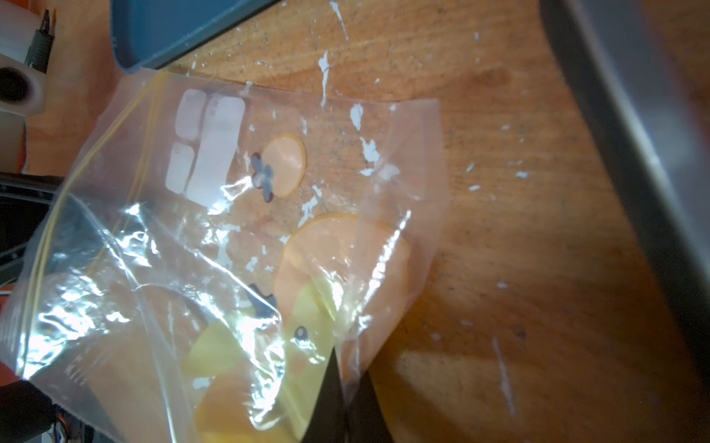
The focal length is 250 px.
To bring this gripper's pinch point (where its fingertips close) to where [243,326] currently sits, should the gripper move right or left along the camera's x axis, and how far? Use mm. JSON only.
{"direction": "left", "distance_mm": 54}

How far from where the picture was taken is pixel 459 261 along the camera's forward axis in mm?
80

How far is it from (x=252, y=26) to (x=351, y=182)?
99 mm

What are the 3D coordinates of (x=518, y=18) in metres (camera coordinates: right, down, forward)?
(0.049, -0.053, 0.071)

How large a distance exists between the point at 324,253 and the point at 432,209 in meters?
0.046

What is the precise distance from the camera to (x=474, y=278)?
0.078 meters

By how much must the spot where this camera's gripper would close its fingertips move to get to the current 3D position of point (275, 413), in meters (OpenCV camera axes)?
(-0.035, 0.037, 0.023)

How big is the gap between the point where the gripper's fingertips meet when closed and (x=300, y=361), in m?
0.028

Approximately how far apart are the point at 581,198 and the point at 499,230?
0.066ft

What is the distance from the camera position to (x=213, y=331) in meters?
0.137

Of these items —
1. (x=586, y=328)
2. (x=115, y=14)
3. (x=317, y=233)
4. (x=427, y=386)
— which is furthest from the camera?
(x=115, y=14)

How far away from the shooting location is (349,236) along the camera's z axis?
0.099m

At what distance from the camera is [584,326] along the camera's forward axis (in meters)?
0.065

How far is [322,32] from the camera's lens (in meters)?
0.107

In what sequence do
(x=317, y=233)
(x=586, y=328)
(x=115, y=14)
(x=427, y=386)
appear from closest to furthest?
1. (x=586, y=328)
2. (x=427, y=386)
3. (x=317, y=233)
4. (x=115, y=14)

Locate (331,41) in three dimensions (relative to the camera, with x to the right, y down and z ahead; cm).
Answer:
(-0.6, -6.8, 10.5)

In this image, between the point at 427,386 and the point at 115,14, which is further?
the point at 115,14

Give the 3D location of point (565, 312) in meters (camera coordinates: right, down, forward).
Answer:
(0.059, 0.024, 0.067)

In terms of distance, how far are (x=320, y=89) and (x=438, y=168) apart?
61 millimetres

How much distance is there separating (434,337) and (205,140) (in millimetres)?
147

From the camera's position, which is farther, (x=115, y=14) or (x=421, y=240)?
(x=115, y=14)

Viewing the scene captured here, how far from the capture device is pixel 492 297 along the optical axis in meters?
0.075

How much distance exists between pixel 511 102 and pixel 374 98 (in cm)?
4.5

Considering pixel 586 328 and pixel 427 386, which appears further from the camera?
pixel 427 386

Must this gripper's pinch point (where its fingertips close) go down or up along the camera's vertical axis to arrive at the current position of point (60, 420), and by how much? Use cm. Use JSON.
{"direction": "down", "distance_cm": 15.5}

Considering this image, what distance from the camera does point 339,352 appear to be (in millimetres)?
87

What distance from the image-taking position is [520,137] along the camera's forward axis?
7.1 cm
